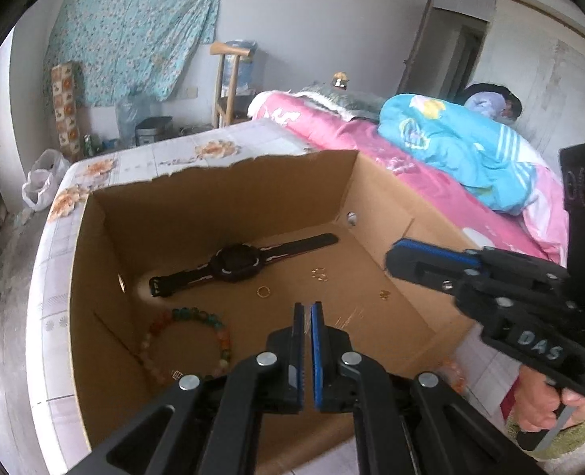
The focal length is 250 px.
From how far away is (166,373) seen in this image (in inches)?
6.48

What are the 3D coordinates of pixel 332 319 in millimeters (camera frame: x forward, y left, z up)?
(232, -39, -81)

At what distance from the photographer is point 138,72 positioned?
116.5cm

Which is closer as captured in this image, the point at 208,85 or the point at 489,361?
the point at 489,361

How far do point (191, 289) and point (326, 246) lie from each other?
170 mm

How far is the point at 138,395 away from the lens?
0.409ft

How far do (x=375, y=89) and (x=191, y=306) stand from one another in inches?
107.70

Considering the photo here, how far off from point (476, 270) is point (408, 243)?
0.146ft

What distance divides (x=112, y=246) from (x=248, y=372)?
200 mm

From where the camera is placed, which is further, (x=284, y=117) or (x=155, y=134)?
(x=155, y=134)

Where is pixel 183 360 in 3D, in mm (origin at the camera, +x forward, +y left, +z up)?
(177, 94, -103)

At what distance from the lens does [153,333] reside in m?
0.186

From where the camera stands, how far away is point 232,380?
65 mm

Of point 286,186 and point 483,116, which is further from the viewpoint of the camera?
point 483,116

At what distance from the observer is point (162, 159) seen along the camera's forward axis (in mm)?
437

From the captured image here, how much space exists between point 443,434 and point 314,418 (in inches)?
6.13

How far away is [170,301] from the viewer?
0.713 ft

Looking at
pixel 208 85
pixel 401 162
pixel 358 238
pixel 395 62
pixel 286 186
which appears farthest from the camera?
pixel 395 62

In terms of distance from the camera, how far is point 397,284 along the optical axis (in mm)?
276

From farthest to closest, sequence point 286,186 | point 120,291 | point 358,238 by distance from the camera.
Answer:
point 358,238 → point 286,186 → point 120,291

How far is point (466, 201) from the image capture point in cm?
45.5

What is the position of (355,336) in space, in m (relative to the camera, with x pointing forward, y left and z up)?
(0.219, -0.061, -0.095)

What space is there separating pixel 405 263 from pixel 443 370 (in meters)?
0.178
